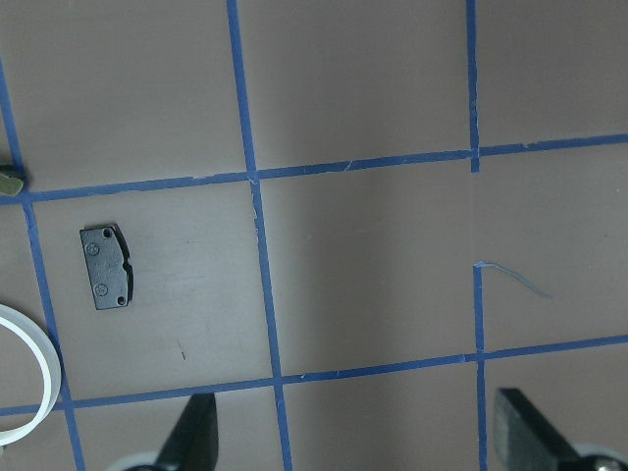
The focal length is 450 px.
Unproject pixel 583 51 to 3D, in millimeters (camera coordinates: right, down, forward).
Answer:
(287, -200, 488)

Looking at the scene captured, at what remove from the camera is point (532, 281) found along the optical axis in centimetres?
53.0

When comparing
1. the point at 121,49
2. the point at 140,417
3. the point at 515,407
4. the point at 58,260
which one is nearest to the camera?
the point at 515,407

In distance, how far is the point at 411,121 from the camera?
490 millimetres

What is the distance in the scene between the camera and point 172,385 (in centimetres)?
52.5

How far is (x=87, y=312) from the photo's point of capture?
1.655 feet

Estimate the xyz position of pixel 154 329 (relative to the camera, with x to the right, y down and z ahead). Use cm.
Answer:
(-18.2, 10.4, 51.2)

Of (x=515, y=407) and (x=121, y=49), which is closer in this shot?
(x=515, y=407)

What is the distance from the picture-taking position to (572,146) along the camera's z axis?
19.90 inches

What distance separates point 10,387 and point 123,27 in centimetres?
41.4

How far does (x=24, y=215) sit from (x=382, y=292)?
39.8 centimetres

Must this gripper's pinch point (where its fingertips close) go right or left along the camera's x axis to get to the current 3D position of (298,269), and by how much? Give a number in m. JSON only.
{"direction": "left", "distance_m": 0.032}

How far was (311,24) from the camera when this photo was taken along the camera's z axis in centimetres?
46.7

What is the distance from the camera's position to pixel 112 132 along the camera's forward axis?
1.553ft

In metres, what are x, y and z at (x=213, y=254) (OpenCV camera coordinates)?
(-0.114, 0.019, 0.502)

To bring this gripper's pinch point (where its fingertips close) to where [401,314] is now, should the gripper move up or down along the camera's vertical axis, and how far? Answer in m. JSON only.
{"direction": "down", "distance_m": 0.032}

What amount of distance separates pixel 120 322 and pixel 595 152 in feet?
1.851

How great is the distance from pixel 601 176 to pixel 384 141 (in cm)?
25.2

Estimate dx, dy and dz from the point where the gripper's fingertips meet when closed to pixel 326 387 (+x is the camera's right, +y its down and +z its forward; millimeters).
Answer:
(-1, 119, 377)

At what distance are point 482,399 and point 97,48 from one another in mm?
580

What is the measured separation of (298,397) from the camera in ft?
1.763

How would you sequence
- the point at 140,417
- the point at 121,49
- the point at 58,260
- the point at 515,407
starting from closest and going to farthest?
1. the point at 515,407
2. the point at 121,49
3. the point at 58,260
4. the point at 140,417

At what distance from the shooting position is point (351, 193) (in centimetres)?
49.9

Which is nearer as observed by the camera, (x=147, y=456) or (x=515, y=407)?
(x=515, y=407)

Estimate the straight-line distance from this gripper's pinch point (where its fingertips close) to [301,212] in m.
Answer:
0.351

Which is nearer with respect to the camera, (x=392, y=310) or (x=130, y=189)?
(x=130, y=189)

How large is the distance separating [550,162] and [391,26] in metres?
0.231
